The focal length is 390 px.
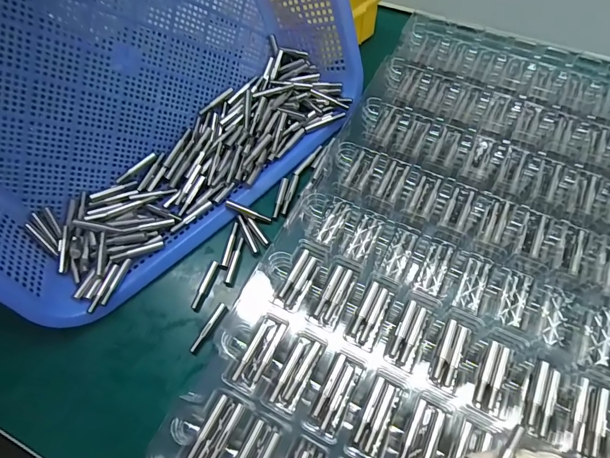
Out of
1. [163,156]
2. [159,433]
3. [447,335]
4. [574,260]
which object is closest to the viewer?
[159,433]

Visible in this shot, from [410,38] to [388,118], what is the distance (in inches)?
4.22

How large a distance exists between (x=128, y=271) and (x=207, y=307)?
74 millimetres

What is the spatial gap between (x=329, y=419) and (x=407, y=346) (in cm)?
7.3

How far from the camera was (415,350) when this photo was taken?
273mm

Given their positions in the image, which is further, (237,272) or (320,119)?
(320,119)

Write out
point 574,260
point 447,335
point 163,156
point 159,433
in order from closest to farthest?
1. point 159,433
2. point 447,335
3. point 574,260
4. point 163,156

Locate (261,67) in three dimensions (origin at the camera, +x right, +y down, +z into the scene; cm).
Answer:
(-4.6, -17.0, 40.7)

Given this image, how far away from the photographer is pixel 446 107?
0.382 m

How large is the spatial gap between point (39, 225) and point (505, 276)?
0.382 m

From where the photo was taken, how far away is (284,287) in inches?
11.61

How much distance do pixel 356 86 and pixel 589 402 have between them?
326mm

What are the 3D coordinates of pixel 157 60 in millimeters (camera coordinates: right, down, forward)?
(-131, -149, 342)

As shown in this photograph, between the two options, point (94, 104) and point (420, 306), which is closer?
point (420, 306)

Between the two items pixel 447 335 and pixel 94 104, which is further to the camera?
pixel 94 104

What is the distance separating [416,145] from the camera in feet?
1.184

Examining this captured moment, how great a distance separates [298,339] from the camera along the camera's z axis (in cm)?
27.7

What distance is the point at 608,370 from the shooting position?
0.262m

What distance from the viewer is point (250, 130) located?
0.376 meters

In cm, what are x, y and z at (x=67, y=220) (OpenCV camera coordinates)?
(-21.0, -0.7, 34.1)

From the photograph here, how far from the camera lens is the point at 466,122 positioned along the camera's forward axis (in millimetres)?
374

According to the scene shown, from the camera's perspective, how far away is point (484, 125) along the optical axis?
369mm

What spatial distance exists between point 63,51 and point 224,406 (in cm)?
29.0
